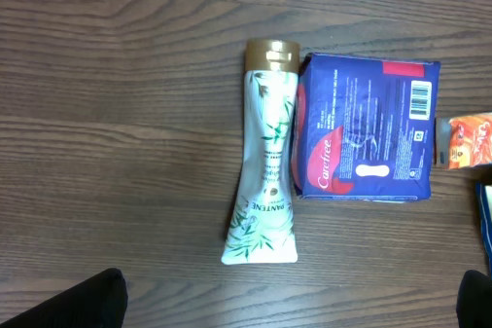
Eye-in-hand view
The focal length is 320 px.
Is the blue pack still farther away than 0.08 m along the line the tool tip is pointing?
yes
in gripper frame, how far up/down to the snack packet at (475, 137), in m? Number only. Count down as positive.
0.029
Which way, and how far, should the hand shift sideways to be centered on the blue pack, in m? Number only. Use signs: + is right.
0.064
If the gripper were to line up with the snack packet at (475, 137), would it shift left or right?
right
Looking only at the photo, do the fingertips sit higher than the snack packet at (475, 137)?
no
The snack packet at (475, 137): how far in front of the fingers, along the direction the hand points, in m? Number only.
0.222
